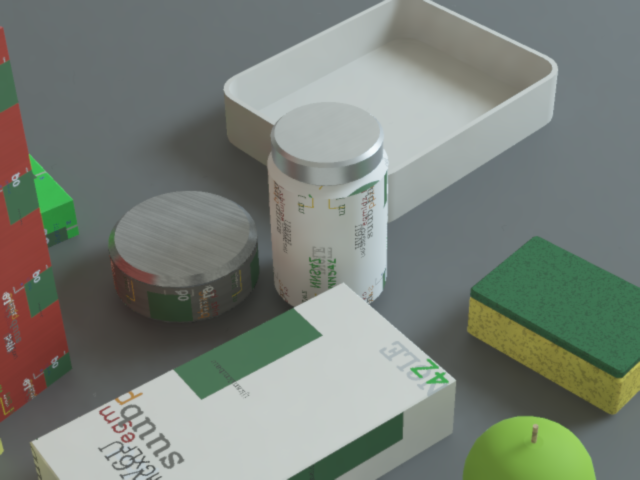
How far does the tray at x=407, y=90 lie from the point of view of this shot?
Options: 20 inches | 35 inches | 12 inches
Answer: 35 inches
Guess how far the sponge at x=563, y=321 is from the lens.
Options: 8 inches | 4 inches | 26 inches | 14 inches
Answer: 26 inches
Give me the depth of the jar at x=328, y=202.
Options: 7 inches | 13 inches | 26 inches
Answer: 26 inches
Distance of the point at x=402, y=321 from the lens?
Options: 92 inches | 51 inches | 16 inches | 28 inches
Answer: 28 inches
what depth is the point at x=230, y=444 at
Options: 11 inches | 6 inches | 24 inches | 3 inches
Answer: 24 inches
